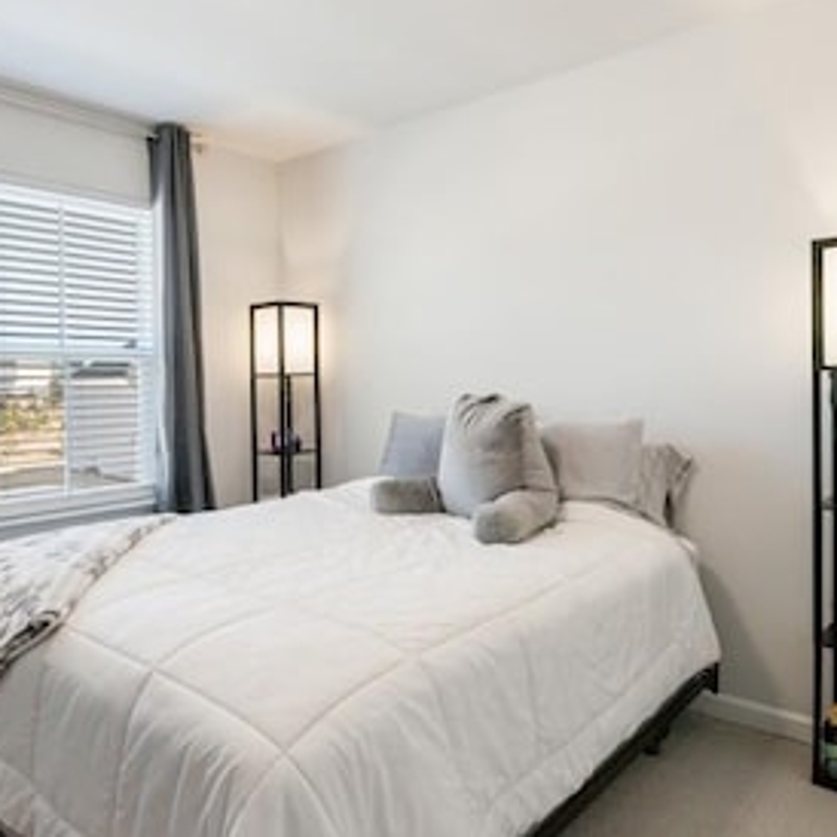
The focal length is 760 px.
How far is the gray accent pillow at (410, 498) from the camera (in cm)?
269.9
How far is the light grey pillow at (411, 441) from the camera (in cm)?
298.4
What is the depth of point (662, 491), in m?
2.674
